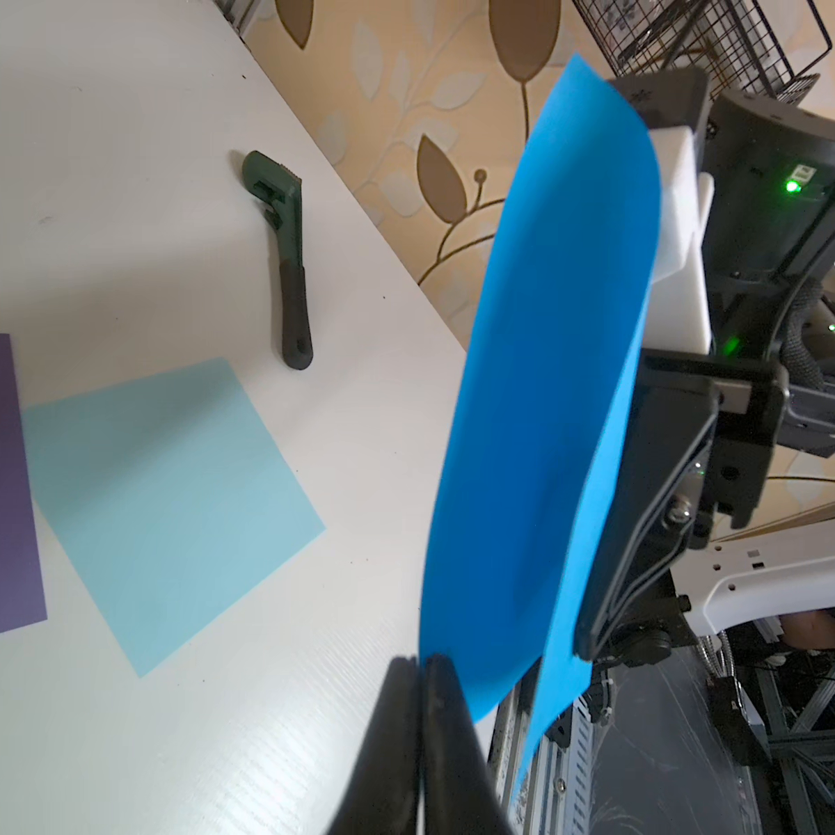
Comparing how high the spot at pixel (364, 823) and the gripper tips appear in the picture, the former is lower.
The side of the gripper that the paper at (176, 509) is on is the left.
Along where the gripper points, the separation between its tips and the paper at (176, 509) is 16.5 cm.
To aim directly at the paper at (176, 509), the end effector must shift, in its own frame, down.
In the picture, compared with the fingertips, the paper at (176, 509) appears higher.
